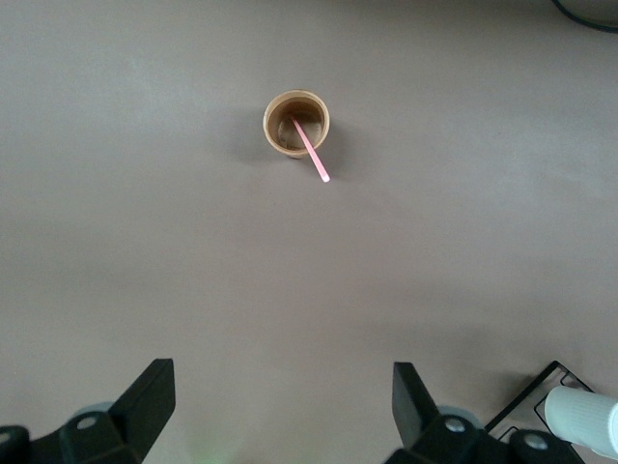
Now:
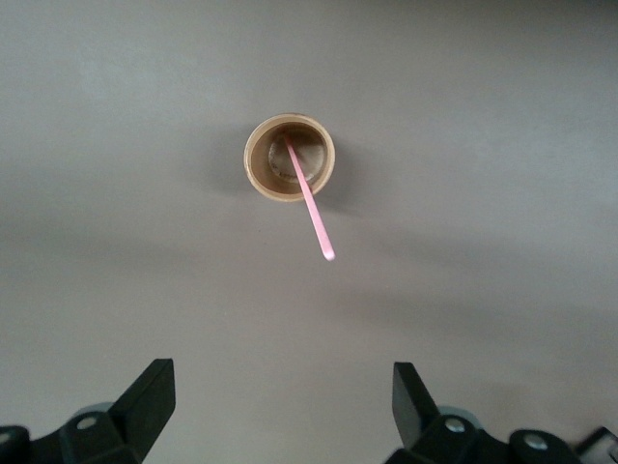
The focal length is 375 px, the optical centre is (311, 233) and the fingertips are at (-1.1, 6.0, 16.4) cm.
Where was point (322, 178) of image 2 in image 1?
[320, 138]
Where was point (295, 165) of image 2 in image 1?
[301, 132]
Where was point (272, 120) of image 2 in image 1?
[285, 94]
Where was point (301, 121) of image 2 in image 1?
[306, 96]
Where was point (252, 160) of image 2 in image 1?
[269, 126]
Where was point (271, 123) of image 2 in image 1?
[284, 96]
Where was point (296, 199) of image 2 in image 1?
[302, 153]
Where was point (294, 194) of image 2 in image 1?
[299, 150]
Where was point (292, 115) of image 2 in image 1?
[299, 91]
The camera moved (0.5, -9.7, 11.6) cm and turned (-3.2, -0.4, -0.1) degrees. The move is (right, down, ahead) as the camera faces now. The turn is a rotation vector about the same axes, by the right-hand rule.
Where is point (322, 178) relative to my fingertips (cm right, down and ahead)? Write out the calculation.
In image 1: (320, 138)
Lens distortion: small
Without the rotation = (320, 138) rotated by (3.2, 0.4, 0.1) degrees = (323, 115)
Disparity in y = 115 - 178 = -63 px
Pixels from centre = 115 - 233 = -118 px
Depth = (focal length * move down - pixels from centre * move ahead) / disparity = (375 * (-9.7) - (-118) * 11.6) / (-63) = (-3637.5 - (-1368.8)) / (-63) = -2268.7 / (-63) = 36.0 cm
Right of the camera = (x - centre x) * depth / focal length = (322 - 311) * 36.0 / 375 = 1.1 cm
Down from the camera = (y - centre y) * depth / focal length = (178 - 233) * 36.0 / 375 = -5.3 cm
Offset = (right, down, depth) - fingertips = (1.1, -5.3, 36.0) - (-1.1, 6.0, 16.4) = (2.2, -11.3, 19.6) cm
Between the fingers? no
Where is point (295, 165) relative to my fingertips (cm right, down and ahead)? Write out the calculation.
In image 1: (301, 132)
Lens distortion: small
Without the rotation = (301, 132) rotated by (3.2, 0.4, 0.1) degrees = (304, 109)
Disparity in y = 109 - 165 = -56 px
Pixels from centre = 109 - 233 = -124 px
Depth = (focal length * move down - pixels from centre * move ahead) / disparity = (375 * (-9.7) - (-124) * 11.6) / (-56) = (-3637.5 - (-1438.4)) / (-56) = -2199.1 / (-56) = 39.3 cm
Right of the camera = (x - centre x) * depth / focal length = (295 - 311) * 39.3 / 375 = -1.7 cm
Down from the camera = (y - centre y) * depth / focal length = (165 - 233) * 39.3 / 375 = -7.1 cm
Offset = (right, down, depth) - fingertips = (-1.7, -7.1, 39.3) - (-1.1, 6.0, 16.4) = (-0.6, -13.1, 22.9) cm
Between the fingers? no
